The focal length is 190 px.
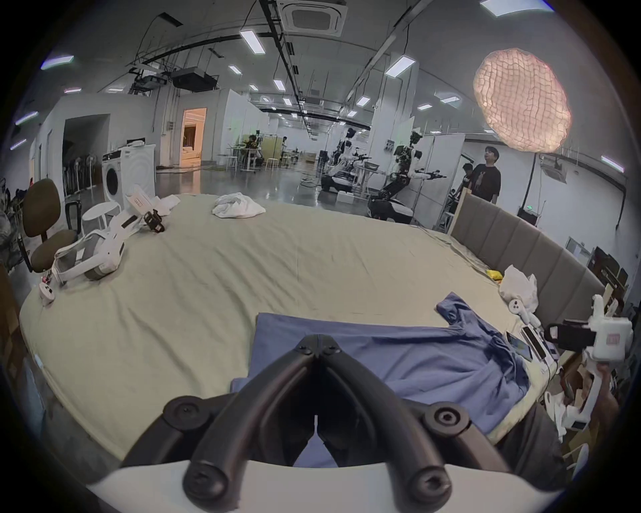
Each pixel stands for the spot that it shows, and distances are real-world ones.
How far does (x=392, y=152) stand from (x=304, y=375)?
649.1 centimetres

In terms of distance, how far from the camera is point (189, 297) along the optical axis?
0.329 m

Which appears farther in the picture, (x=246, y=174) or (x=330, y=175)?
(x=246, y=174)

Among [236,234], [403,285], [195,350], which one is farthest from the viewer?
[236,234]

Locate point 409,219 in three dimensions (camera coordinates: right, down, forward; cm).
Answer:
(136.4, -58.6, 267.9)

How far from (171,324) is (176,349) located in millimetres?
57

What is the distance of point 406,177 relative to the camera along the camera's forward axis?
2511 mm

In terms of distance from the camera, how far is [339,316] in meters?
0.380

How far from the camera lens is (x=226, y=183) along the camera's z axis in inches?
143.16

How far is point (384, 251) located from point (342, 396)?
689 mm

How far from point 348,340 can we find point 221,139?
7.342 m

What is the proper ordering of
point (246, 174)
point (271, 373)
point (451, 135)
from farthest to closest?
1. point (246, 174)
2. point (451, 135)
3. point (271, 373)

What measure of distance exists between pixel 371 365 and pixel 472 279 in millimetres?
691

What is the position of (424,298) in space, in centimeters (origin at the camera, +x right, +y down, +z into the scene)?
(29.9, 11.9, 48.7)

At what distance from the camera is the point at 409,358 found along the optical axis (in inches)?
12.08

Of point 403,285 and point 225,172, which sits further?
point 225,172

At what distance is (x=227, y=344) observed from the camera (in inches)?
10.54

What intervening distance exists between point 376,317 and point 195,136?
26.520ft

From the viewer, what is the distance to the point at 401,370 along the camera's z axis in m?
0.282

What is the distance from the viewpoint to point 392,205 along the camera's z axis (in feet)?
8.525

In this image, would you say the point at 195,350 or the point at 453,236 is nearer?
the point at 195,350

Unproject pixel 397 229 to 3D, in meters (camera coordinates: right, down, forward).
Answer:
(0.432, -0.155, 1.012)

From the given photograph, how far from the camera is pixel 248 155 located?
5.171 metres
